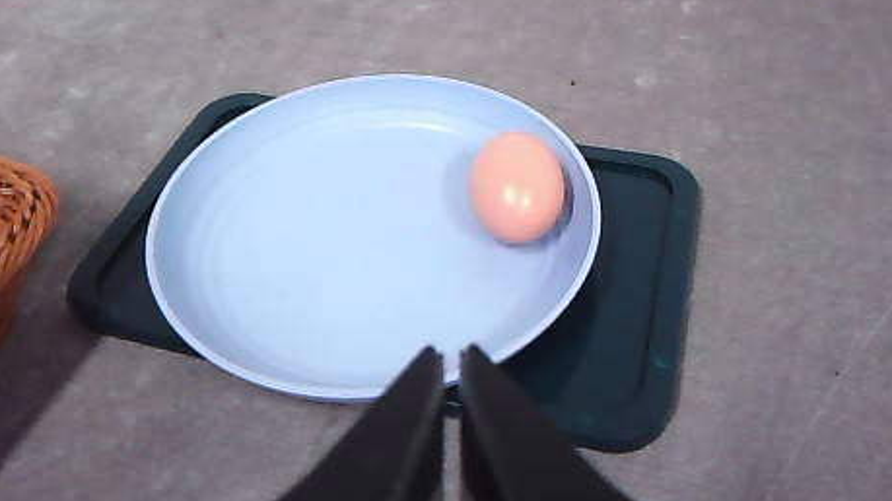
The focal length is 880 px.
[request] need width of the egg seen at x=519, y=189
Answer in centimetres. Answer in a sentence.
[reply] The true width of the egg seen at x=519, y=189 is 4.2 cm.
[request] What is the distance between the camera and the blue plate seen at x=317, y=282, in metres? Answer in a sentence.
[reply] Relative to the camera, the blue plate seen at x=317, y=282 sits at a depth of 0.392 m.
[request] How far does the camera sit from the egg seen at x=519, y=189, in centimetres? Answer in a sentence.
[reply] The egg seen at x=519, y=189 lies at roughly 37.9 cm from the camera.
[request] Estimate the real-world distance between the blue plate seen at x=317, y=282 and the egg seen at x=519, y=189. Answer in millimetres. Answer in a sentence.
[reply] distance from the blue plate seen at x=317, y=282 to the egg seen at x=519, y=189 is roughly 99 mm
